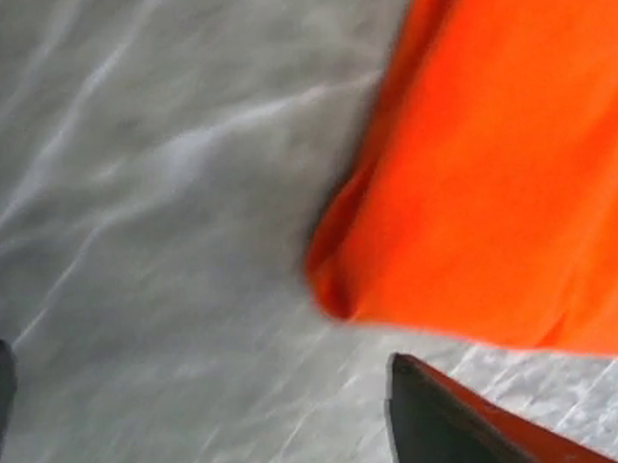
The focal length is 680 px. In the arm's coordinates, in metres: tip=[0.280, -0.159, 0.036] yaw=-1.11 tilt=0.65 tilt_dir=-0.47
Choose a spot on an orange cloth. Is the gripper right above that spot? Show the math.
Orange cloth: pixel (565, 169)
Where the gripper would land: (148, 312)
Gap right in the picture ≈ 0.120 m
Gap up in the picture ≈ 0.024 m
Picture right, in the arm's axes = (cos(yaw), sin(yaw)) = (cos(-1.11), sin(-1.11)) = (0.445, -0.896)
Picture up, in the arm's axes = (-sin(yaw), cos(yaw)) = (0.896, 0.445)
Move = gap right * picture right + gap up * picture up = 0.120 * (0.445, -0.896) + 0.024 * (0.896, 0.445) = (0.075, -0.097) m
Goal = tip + move = (0.280, -0.159) + (0.075, -0.097) = (0.355, -0.256) m
Distance to move = sqrt(0.075^2 + (-0.097)^2) = 0.123 m
Lined up (within 0.02 m)? 0.123 >= 0.02, so no
